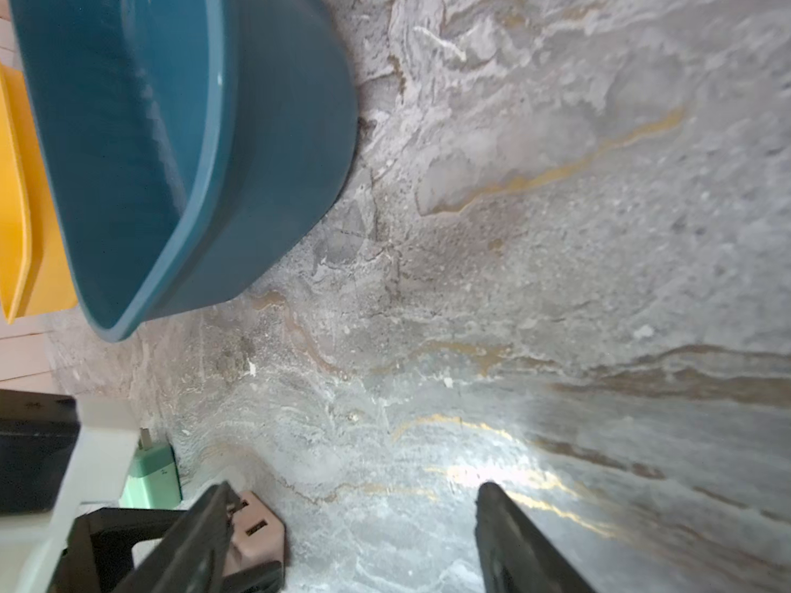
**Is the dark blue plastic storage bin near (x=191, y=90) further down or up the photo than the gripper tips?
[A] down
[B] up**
[B]

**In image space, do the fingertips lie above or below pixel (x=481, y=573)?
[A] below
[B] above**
[B]

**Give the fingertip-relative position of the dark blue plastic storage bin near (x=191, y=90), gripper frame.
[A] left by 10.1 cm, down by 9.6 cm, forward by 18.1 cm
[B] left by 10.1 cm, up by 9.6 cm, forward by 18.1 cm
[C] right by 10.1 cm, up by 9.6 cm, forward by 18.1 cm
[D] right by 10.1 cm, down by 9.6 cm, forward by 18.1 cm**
[B]

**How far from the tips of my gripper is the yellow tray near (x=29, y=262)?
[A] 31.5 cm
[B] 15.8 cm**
[A]

